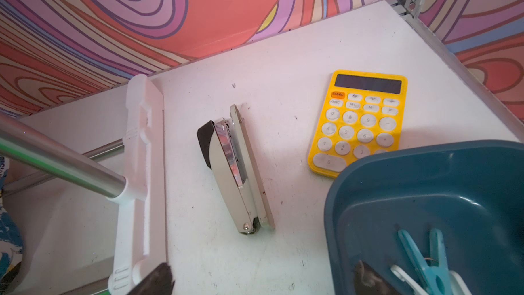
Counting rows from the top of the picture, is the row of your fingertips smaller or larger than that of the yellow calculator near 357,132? Larger
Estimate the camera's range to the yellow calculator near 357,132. Roughly 8.7 in
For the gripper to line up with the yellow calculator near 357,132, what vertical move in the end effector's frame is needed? 0.8 in up
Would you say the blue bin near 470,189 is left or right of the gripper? Right
